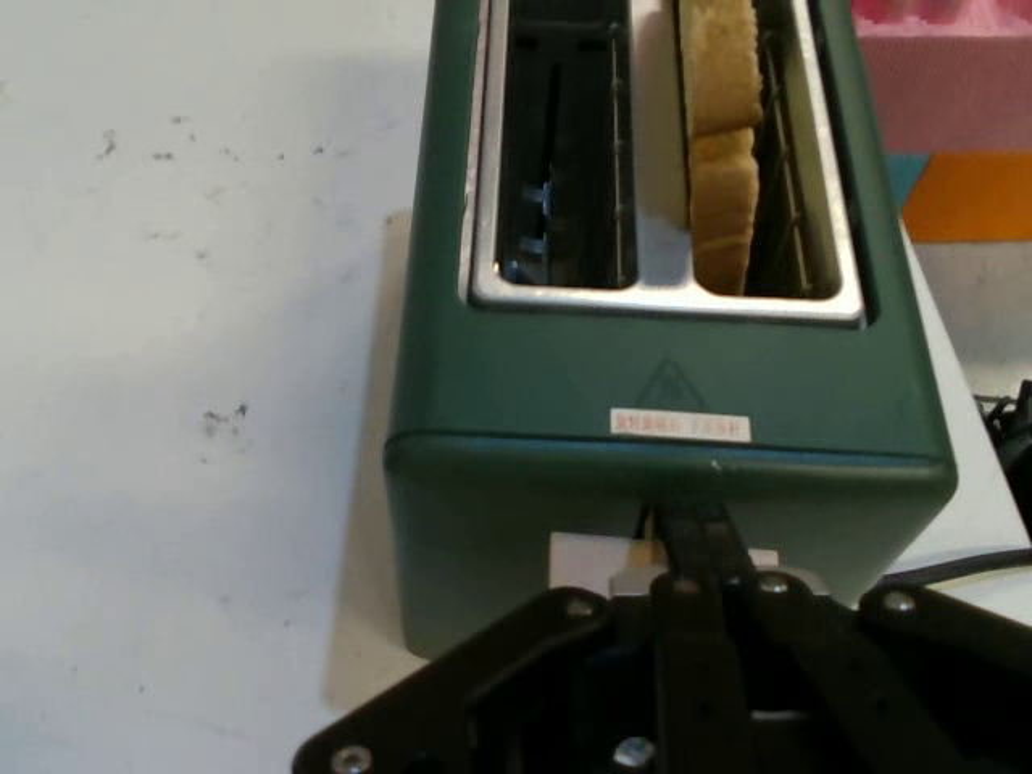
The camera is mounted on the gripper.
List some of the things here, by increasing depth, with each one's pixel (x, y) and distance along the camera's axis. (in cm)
1. bread slice: [721, 78], 21.5 cm
2. green toaster: [565, 365], 21.8 cm
3. bread slice: [721, 266], 24.8 cm

